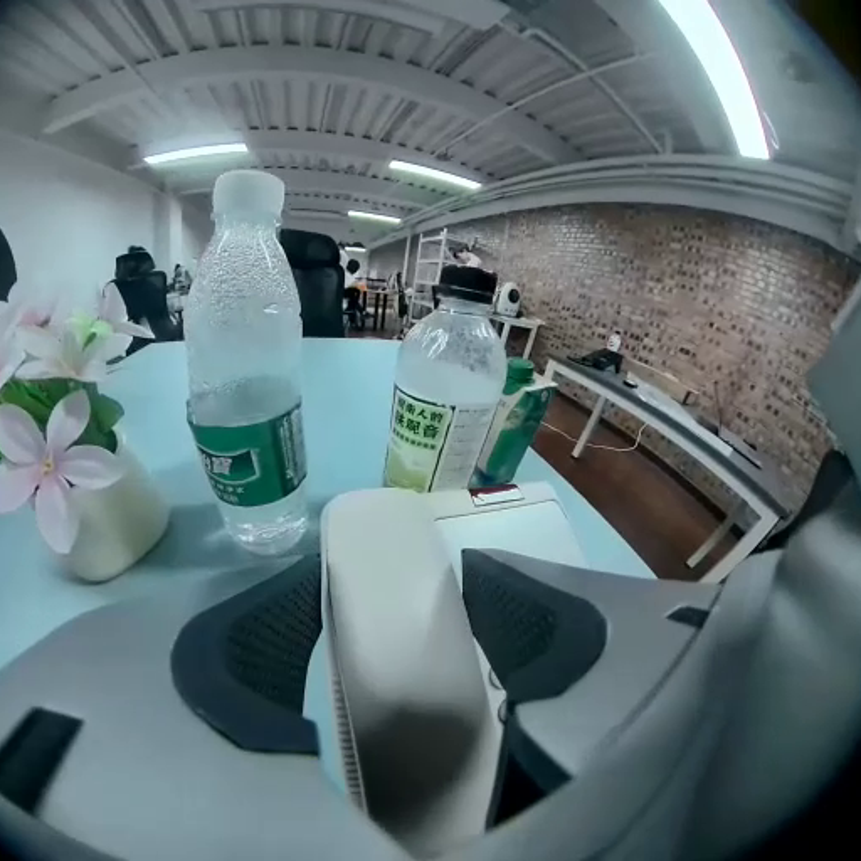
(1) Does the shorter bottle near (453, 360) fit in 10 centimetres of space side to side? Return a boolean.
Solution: true
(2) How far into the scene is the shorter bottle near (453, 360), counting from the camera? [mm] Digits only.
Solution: 121
